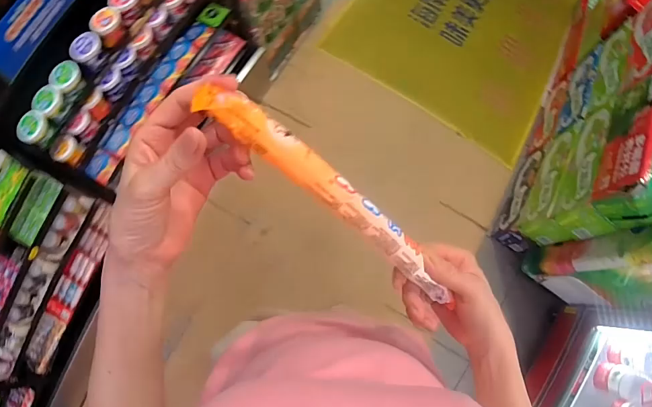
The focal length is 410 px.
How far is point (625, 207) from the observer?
2.268 feet

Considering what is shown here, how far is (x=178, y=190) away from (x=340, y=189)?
11.3 cm

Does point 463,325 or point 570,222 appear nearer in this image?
point 463,325

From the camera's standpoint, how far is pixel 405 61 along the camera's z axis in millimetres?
1428

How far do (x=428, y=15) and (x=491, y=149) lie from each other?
1.953 ft

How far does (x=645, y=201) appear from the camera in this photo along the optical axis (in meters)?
0.610

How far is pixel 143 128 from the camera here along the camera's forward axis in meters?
0.258

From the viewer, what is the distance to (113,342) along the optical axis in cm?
27.2

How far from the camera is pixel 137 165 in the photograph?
0.251 m

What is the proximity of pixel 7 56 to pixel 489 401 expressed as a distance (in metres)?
0.829

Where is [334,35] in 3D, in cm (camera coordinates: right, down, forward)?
(3.7, -62.2, 144.4)

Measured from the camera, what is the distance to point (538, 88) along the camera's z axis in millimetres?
1480

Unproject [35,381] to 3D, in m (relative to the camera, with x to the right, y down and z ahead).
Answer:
(-0.840, 0.510, 0.895)

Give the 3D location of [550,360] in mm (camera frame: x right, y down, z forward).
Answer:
(781, 518, 1190)

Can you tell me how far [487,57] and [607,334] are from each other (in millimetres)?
1087

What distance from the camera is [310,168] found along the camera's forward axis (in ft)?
0.895

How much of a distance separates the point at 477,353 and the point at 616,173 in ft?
2.057

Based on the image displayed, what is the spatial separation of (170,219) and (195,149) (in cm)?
7.1

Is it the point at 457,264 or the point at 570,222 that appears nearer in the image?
the point at 457,264

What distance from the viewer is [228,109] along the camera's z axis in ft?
0.794
